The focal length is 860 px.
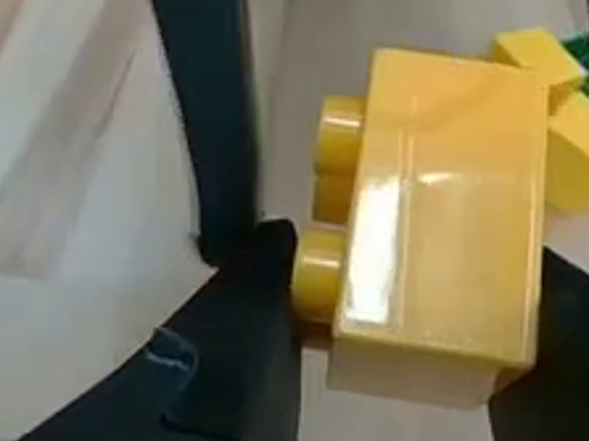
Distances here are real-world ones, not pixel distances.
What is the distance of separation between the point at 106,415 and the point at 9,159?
230mm

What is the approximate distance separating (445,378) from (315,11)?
299mm

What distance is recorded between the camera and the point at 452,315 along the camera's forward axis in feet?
0.265

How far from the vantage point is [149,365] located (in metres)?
0.071

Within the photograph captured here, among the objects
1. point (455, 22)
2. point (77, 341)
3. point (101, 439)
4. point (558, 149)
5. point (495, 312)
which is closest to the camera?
point (101, 439)

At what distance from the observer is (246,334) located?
7.6 cm

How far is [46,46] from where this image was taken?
31.2 centimetres

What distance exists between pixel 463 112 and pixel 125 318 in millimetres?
183

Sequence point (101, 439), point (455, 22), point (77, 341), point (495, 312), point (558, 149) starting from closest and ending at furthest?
1. point (101, 439)
2. point (495, 312)
3. point (77, 341)
4. point (558, 149)
5. point (455, 22)

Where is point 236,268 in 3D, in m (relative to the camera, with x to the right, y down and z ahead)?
(-0.006, 0.005, 0.091)

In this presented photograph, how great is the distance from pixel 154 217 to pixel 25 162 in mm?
45

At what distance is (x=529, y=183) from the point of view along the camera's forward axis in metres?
0.085

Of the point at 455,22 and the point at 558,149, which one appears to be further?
the point at 455,22

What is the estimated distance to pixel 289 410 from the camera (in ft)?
0.281

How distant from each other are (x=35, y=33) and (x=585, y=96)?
211 mm

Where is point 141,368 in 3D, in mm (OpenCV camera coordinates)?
(-12, 11, 70)

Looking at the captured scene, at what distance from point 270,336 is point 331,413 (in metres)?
0.183

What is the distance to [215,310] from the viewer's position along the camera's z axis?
0.264ft

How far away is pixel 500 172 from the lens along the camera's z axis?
3.36 inches

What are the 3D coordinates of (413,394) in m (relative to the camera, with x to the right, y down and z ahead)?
(0.013, 0.018, 0.093)

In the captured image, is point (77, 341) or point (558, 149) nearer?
point (77, 341)

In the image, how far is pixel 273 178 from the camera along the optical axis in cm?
30.2

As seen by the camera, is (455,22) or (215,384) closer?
(215,384)
